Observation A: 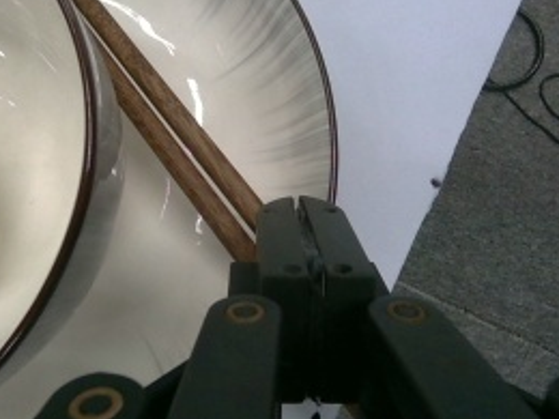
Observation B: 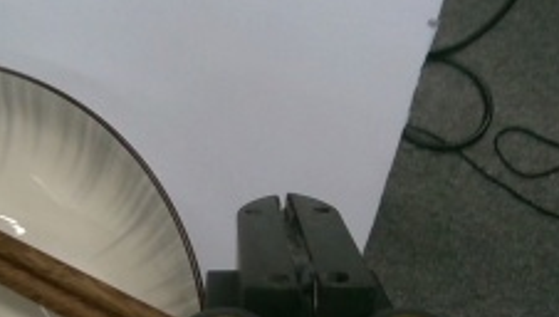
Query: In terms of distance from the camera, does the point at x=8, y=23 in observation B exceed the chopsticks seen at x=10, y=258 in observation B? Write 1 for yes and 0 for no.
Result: 1
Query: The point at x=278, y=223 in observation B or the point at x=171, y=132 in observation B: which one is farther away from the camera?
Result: point at x=171, y=132 in observation B
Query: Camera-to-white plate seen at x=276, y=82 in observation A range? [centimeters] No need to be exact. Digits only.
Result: 14
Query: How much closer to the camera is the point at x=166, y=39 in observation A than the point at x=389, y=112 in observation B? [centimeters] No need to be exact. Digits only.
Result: 6
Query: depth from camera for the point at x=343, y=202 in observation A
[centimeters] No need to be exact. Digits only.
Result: 16
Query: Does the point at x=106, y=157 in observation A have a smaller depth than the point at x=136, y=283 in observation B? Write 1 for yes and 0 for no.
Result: 1
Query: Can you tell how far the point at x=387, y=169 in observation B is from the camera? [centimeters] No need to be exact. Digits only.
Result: 20
